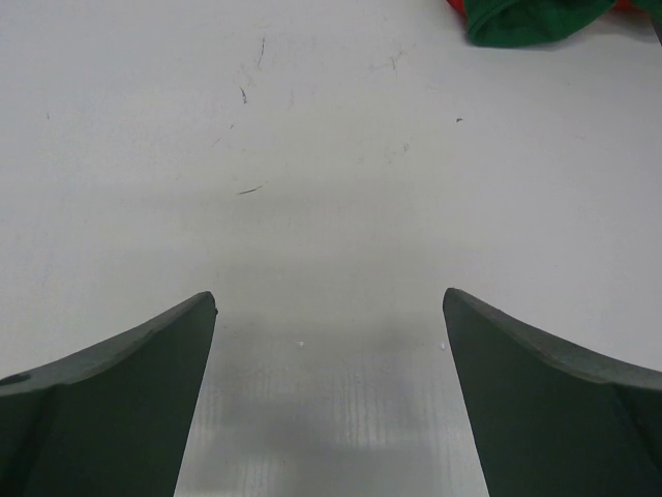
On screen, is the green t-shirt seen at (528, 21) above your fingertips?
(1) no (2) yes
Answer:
(2) yes
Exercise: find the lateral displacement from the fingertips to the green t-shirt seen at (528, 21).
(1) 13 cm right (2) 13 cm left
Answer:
(1) 13 cm right
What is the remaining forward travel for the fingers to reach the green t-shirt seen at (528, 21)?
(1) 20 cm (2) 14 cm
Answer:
(1) 20 cm
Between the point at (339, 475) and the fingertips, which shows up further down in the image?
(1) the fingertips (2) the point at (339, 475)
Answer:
(2) the point at (339, 475)
